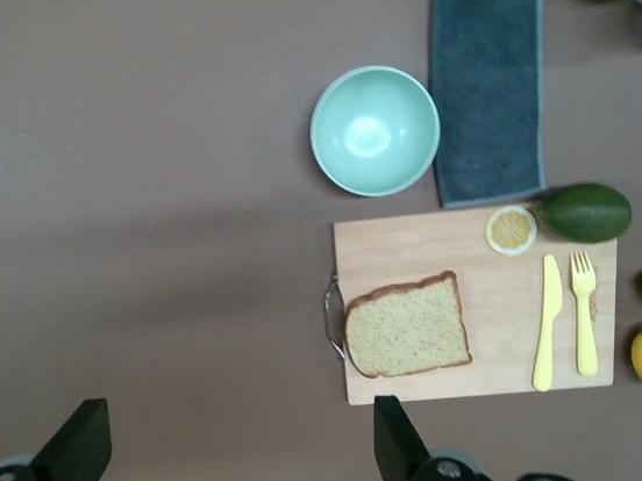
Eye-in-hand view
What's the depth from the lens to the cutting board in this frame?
~53.7cm

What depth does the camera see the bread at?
~55.0cm

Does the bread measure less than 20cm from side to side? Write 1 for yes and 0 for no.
1

